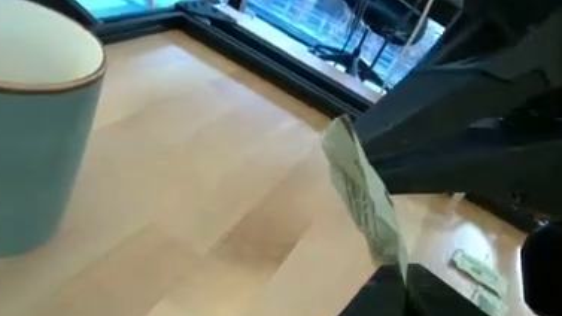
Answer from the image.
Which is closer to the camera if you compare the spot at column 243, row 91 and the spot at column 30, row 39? The spot at column 30, row 39
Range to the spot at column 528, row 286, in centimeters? ~17.8 cm
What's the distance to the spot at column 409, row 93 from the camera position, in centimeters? ~12.5 cm
